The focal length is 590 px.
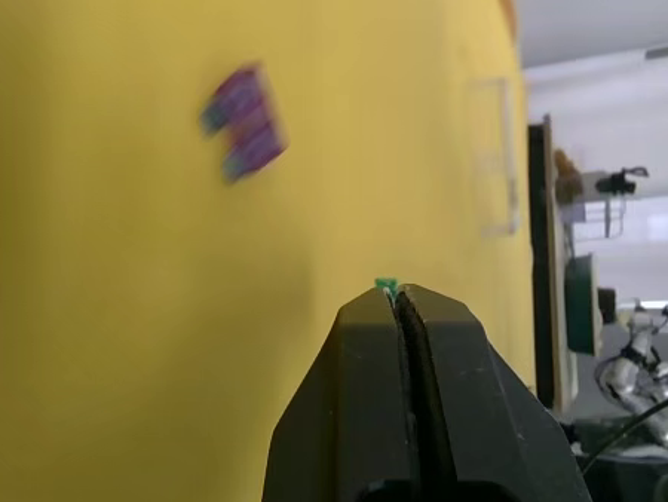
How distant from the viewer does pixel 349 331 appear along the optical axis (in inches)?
3.00

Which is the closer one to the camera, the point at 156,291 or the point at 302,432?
the point at 302,432

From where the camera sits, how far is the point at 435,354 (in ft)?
0.230

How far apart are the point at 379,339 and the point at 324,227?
7.0 cm

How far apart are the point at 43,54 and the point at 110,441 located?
0.051m

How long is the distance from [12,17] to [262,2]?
0.064 meters

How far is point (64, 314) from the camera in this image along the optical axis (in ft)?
0.240

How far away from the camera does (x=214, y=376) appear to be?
0.321 ft

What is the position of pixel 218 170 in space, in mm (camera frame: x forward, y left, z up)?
(106, 21, 15)

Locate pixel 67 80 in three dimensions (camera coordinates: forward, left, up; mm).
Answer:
(76, 35, 22)

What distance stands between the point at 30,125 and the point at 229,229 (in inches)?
1.66

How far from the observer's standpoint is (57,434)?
2.81 inches

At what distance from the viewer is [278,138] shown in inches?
4.68

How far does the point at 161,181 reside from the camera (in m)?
0.092

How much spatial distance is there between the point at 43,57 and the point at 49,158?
0.50 inches

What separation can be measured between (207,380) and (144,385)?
0.045 feet

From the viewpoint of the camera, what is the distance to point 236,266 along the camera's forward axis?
0.354 feet

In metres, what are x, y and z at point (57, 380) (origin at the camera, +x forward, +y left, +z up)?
(0.072, 0.034, -0.016)

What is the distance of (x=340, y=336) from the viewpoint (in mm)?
76

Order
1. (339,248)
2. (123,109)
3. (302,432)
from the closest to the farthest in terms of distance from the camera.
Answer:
(302,432) < (123,109) < (339,248)

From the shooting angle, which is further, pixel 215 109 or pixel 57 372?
pixel 215 109

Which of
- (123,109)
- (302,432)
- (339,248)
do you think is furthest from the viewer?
(339,248)

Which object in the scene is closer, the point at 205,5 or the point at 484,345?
the point at 484,345
